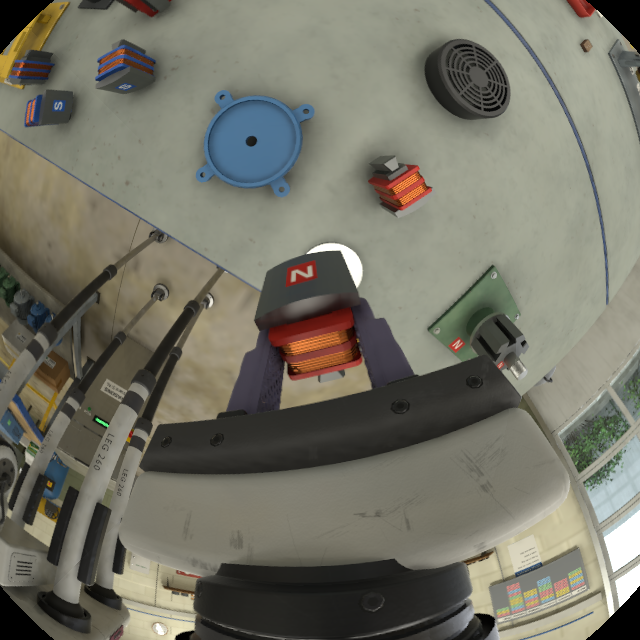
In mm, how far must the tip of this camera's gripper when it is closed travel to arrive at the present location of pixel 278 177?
196

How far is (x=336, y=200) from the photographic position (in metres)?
0.296

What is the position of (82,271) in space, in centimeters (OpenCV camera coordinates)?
(-149.2, -30.5, 105.1)

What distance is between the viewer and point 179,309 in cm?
127.7

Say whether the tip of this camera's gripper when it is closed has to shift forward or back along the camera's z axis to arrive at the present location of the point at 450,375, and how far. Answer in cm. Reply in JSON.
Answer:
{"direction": "back", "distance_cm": 9.3}

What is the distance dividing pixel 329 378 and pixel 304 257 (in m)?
0.080

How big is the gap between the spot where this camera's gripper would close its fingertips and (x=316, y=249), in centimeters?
20.0

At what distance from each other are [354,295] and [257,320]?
5.0 cm

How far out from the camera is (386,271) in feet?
1.178

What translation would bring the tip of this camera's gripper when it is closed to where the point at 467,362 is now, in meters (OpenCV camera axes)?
(0.043, 0.010, -0.092)

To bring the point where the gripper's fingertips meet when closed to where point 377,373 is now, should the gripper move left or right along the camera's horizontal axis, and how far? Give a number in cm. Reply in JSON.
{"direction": "right", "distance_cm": 2.3}

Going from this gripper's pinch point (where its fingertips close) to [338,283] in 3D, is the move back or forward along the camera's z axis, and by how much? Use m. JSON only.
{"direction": "back", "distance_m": 0.026}

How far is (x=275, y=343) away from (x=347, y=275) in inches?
2.08

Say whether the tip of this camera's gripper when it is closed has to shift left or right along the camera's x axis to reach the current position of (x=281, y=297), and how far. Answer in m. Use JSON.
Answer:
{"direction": "left", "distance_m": 0.018}

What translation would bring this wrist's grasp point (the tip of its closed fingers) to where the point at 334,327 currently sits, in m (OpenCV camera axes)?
(0.009, 0.001, -0.035)

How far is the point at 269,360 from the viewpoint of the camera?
4.58 inches

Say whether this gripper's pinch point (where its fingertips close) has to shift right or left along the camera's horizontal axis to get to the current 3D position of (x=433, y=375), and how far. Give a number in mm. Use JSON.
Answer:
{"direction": "right", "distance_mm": 33}

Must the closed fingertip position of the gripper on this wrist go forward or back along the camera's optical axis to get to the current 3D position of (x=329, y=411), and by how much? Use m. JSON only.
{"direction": "back", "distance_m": 0.091}

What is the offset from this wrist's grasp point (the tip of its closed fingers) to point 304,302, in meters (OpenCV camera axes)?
(-0.005, -0.011, -0.032)

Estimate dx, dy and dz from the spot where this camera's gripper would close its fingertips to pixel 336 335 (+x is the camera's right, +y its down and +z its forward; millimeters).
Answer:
(10, 5, -31)
